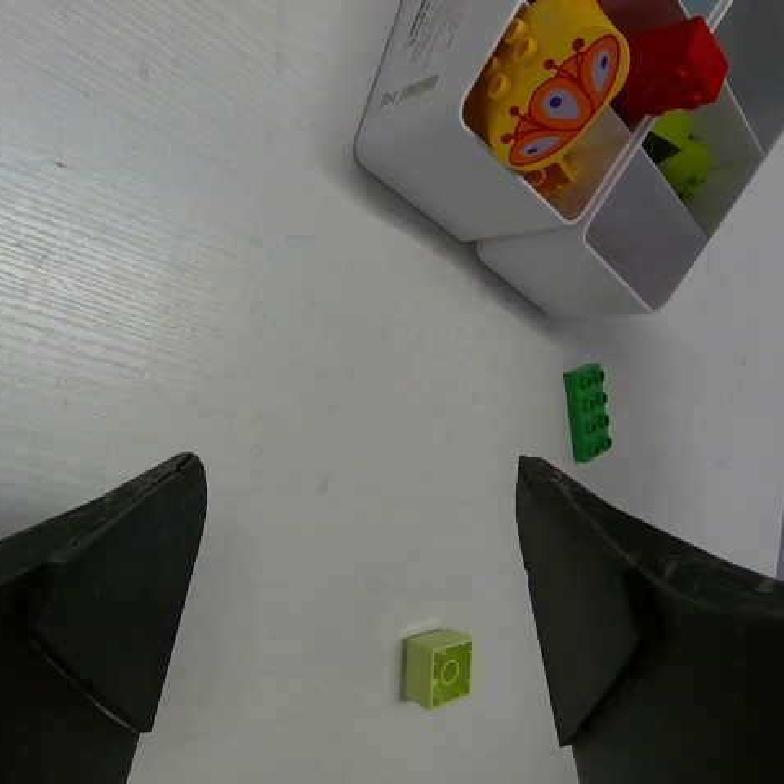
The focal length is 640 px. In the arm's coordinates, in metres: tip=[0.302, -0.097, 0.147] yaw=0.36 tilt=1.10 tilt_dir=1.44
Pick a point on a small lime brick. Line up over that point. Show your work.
Small lime brick: pixel (438, 657)
Going straight down, the gripper lands at: (133, 445)
Error right in the picture ≈ 0.152 m
Error up in the picture ≈ -0.114 m
Picture right, in the arm's axes = (cos(yaw), sin(yaw)) = (cos(0.36), sin(0.36)) = (0.936, 0.352)
Picture up, in the arm's axes = (-sin(yaw), cos(yaw)) = (-0.352, 0.936)
Move = error right * picture right + error up * picture up = 0.152 * (0.936, 0.352) + (-0.114) * (-0.352, 0.936) = (0.182, -0.053) m
Goal = tip + move = (0.302, -0.097) + (0.182, -0.053) = (0.484, -0.150) m
Distance to move = sqrt(0.182^2 + (-0.053)^2) = 0.190 m
Lined up before moving (within 0.02 m)? 0.190 >= 0.02, so no
